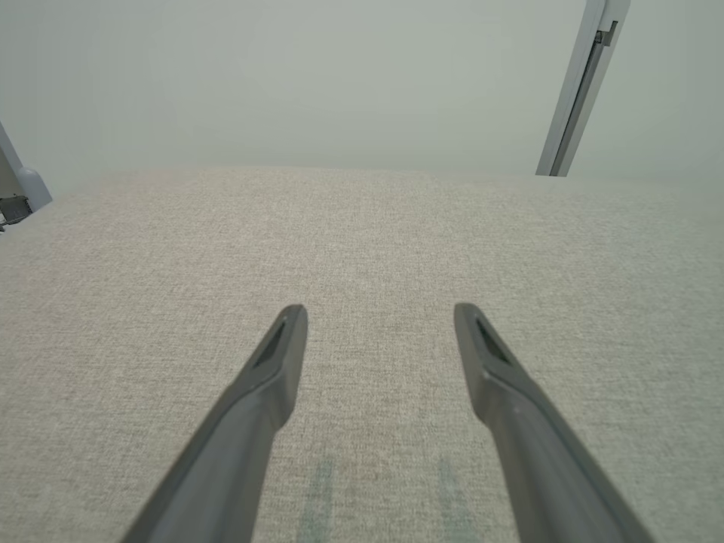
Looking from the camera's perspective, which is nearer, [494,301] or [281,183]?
[494,301]

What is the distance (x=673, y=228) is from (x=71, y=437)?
1.350 feet

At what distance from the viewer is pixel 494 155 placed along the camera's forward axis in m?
0.599

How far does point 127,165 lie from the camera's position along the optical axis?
63.7 cm

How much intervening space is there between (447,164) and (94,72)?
54.7cm

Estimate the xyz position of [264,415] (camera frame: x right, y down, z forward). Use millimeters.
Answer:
(-20, 29, 78)

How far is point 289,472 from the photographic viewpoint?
0.148m

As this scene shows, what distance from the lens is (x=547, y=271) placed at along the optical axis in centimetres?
23.3

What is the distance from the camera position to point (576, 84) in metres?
0.521

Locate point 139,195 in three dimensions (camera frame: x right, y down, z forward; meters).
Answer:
(-0.200, -0.068, 0.341)

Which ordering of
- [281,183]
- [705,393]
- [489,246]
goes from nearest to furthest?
[705,393] < [489,246] < [281,183]

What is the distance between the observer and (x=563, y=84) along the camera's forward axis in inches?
20.47

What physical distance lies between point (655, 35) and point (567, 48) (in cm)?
12.3

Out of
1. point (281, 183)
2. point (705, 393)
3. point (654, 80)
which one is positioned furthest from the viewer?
point (654, 80)

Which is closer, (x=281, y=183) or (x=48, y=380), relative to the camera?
(x=48, y=380)

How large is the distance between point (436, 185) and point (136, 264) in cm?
25.2

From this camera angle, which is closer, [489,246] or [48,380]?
[48,380]

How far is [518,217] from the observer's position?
0.958 feet

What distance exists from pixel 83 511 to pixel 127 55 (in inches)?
23.45

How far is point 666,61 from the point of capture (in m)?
0.485

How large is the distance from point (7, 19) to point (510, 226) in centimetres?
71.2

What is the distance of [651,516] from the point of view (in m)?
0.131

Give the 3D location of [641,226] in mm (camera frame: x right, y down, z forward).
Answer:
(228, -37, 285)
